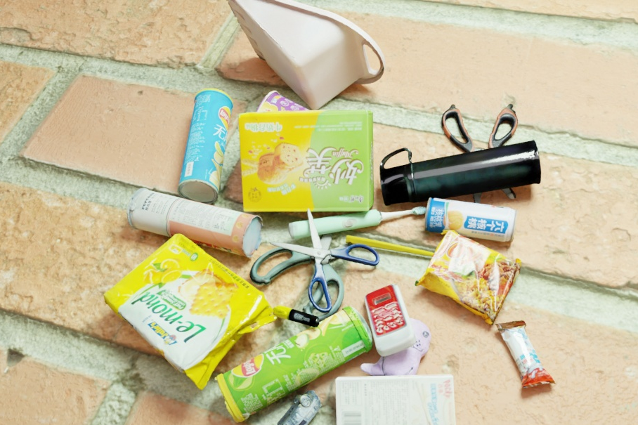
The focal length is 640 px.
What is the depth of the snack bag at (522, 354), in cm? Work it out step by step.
Edge pixels: (508, 322), (539, 385)
Actual size across the view ≈ 9.7 cm
Size in pixels = √((539 − 508)² + (385 − 322)²) = 70 px
Distance from the camera = focal length × actual size / size in pixels = 640 × 9.7 / 70 = 88.7 cm
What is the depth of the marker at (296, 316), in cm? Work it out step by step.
Edge pixels: (273, 309), (319, 322)
Actual size across the view ≈ 6.9 cm
Size in pixels = √((319 − 273)² + (322 − 309)²) = 48 px
Distance from the camera = focal length × actual size / size in pixels = 640 × 6.9 / 48 = 92.0 cm
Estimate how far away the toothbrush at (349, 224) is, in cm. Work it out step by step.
Edge pixels: (288, 231), (426, 210)
Actual size across the view ≈ 22.2 cm
Size in pixels = √((426 − 288)² + (231 − 210)²) = 140 px
Distance from the camera = focal length × actual size / size in pixels = 640 × 22.2 / 140 = 101.5 cm
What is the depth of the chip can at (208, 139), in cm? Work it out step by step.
Edge pixels: (217, 89), (196, 201)
Actual size across the view ≈ 20.0 cm
Size in pixels = √((217 − 196)² + (201 − 89)²) = 114 px
Distance from the camera = focal length × actual size / size in pixels = 640 × 20.0 / 114 = 112.3 cm
